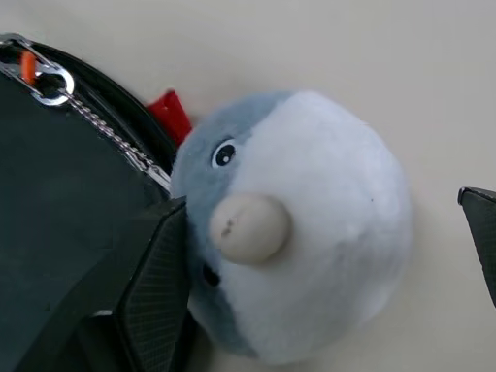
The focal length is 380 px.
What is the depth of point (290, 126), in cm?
10.9
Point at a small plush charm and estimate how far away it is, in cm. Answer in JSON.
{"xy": [293, 187], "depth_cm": 9.4}
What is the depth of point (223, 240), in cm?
8.4
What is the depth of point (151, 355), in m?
0.069
